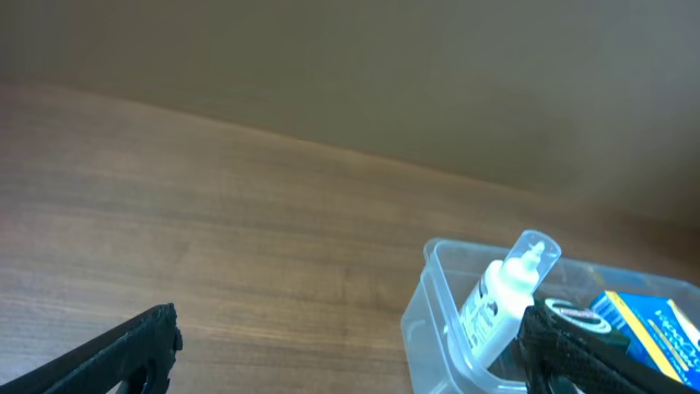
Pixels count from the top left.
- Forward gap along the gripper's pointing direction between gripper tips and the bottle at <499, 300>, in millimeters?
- 139 mm from the fingertips.
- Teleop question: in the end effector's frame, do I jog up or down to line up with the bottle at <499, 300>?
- In gripper coordinates, pointing straight at the bottle at <499, 300> requires the gripper to move down.
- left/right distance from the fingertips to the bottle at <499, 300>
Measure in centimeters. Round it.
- For the bottle at <499, 300>: 11 cm to the right.
